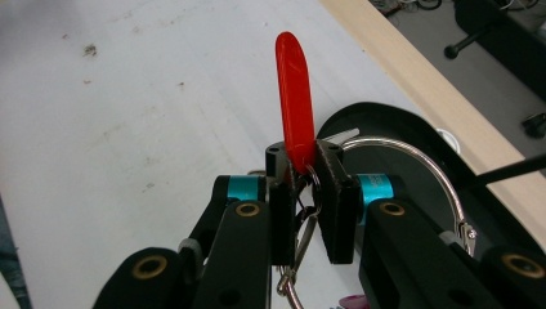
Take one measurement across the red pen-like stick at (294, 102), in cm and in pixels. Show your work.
Actual size ≈ 1.3 cm
Edge pixels: (280, 104), (310, 101)
Apparent size = √((310 - 280)² + (104 - 101)²) = 30 px
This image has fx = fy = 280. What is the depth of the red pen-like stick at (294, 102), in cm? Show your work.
Distance = focal length · actual size / apparent size = 280 · 1.3 / 30 = 12.1 cm
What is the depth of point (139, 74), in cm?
39.8
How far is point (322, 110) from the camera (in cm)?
37.1
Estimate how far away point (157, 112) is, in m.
0.376
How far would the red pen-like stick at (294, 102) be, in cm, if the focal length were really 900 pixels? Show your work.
Distance = focal length · actual size / apparent size = 900 · 1.3 / 30 = 39.0 cm
